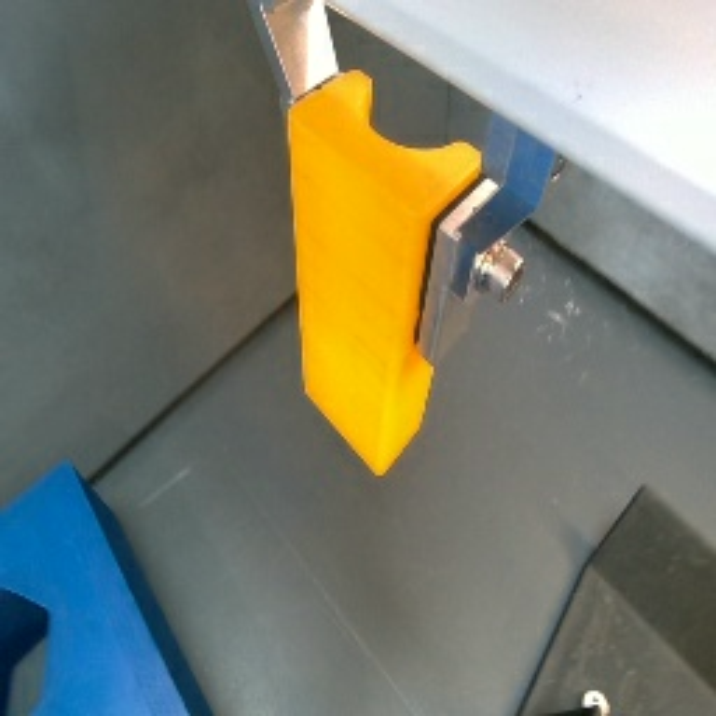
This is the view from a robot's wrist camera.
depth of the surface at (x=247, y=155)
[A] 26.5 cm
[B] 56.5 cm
A
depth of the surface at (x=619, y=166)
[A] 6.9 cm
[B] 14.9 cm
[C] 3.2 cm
A
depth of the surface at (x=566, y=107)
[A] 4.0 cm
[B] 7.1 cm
B
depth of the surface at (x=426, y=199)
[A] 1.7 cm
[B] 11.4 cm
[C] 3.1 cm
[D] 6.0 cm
B
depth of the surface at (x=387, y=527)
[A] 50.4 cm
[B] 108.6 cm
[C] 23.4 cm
C
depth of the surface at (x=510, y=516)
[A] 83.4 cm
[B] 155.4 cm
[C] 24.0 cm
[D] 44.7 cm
C
